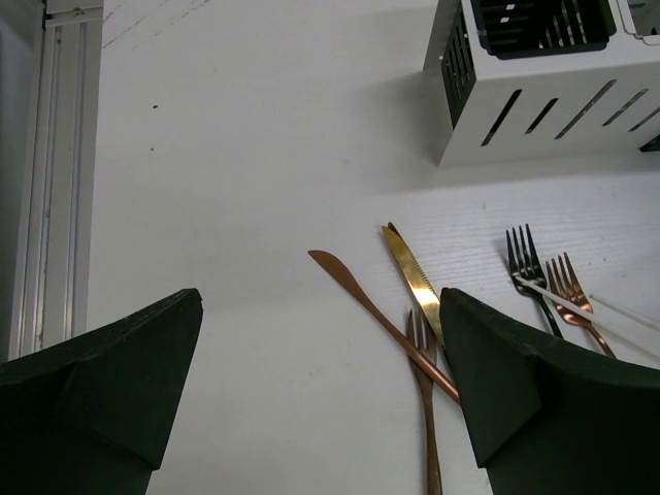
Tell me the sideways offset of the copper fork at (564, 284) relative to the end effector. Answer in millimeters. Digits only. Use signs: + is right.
202
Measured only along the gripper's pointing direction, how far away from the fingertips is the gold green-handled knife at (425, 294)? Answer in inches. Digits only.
4.2
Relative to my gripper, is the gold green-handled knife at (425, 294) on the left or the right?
right
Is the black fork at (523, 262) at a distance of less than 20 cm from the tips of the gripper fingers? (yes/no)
no
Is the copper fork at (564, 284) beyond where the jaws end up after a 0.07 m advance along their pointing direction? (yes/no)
yes
